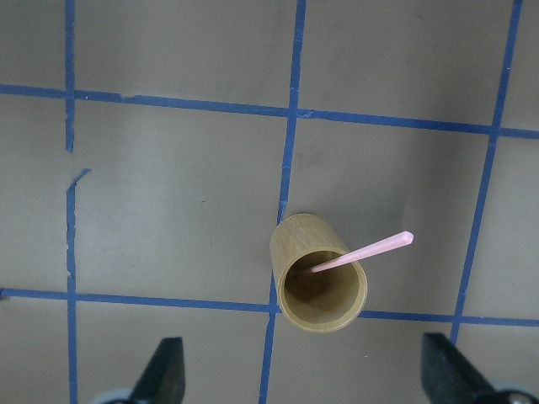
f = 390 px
By how much should the gripper move forward to bring its tips level with the cylinder at column 321, row 302? (in mm) Number only.
234

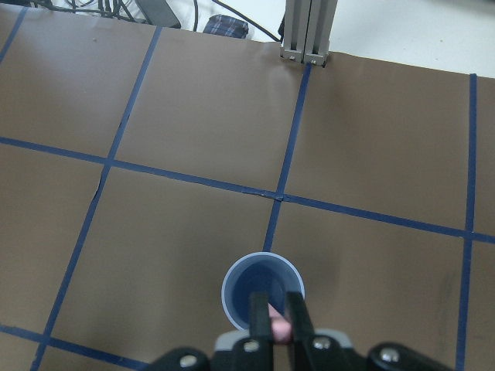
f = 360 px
By how much should the gripper move forward to bring its tips level with the blue cup at column 265, row 272? (in mm) Number only.
262

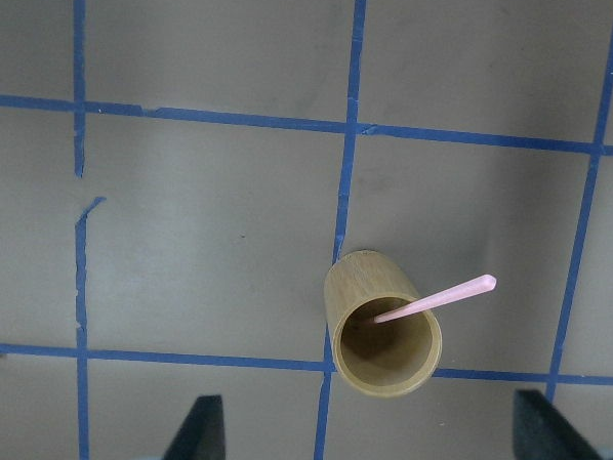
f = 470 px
By how much should the gripper move forward to bring its tips level with the cylinder at column 385, row 359? (in mm) Number only.
235

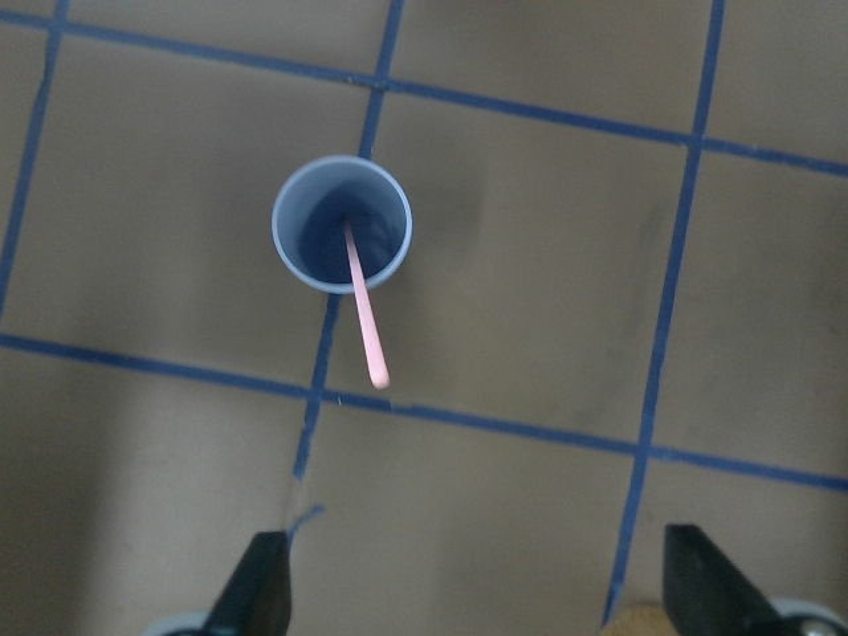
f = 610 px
By how much should the gripper move forward to bring its tips level with the blue cup at column 339, row 188? (in mm) Number only.
253

